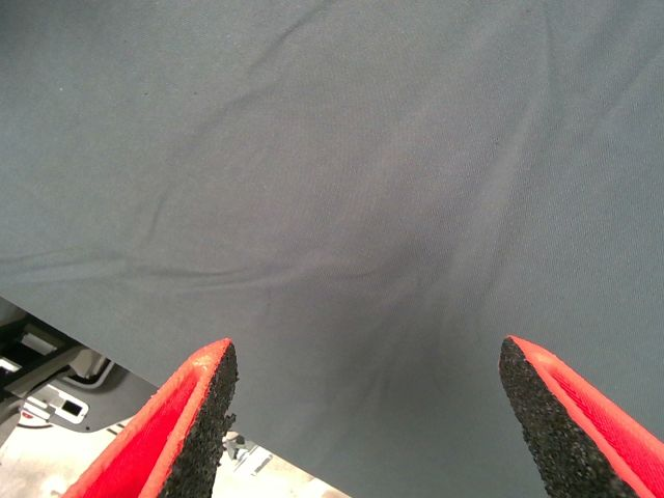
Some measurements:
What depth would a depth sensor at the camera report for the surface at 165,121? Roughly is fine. Approx. 8 inches.
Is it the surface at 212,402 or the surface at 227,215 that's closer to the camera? The surface at 212,402.
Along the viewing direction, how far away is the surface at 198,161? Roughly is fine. Approx. 8 inches.
